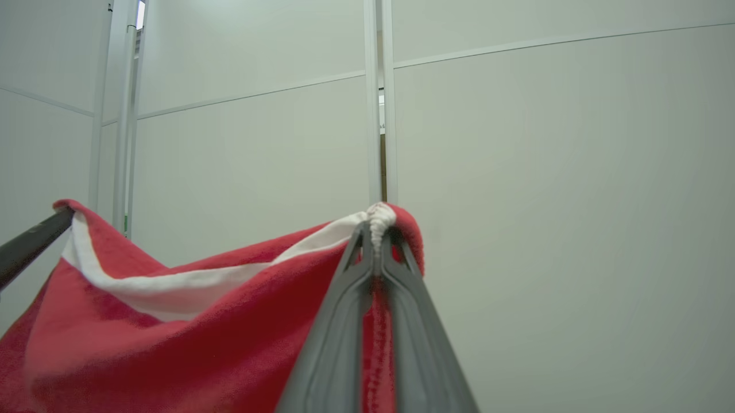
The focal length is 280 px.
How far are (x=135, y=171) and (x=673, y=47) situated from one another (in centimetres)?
170.2

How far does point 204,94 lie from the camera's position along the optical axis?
100.2 centimetres

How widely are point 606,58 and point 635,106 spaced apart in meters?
0.142

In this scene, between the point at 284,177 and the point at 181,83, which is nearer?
the point at 284,177

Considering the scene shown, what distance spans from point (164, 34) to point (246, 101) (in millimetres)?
511

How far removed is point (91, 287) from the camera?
0.510ft

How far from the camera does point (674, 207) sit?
2.037 feet

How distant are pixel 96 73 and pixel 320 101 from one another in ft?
3.047

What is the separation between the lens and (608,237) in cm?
65.3

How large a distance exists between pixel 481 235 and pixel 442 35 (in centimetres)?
57.4

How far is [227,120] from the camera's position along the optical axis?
0.971 meters

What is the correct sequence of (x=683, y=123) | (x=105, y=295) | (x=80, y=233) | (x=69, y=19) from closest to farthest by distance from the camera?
(x=105, y=295)
(x=80, y=233)
(x=683, y=123)
(x=69, y=19)

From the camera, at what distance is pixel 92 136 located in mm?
1023

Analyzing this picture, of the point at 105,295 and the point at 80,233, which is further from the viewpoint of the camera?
the point at 80,233

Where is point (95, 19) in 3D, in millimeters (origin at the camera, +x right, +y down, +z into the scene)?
(-1039, -717, 1021)

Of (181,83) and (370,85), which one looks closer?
(370,85)

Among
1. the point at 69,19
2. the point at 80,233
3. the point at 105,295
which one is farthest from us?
the point at 69,19

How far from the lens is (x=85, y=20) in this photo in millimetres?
973

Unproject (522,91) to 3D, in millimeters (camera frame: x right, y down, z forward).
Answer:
(411, -300, 735)

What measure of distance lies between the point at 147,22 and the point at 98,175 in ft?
2.114

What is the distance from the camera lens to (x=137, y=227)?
1.041 m

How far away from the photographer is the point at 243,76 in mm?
966

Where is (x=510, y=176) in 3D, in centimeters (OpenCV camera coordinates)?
(37.0, -7.5, 72.6)
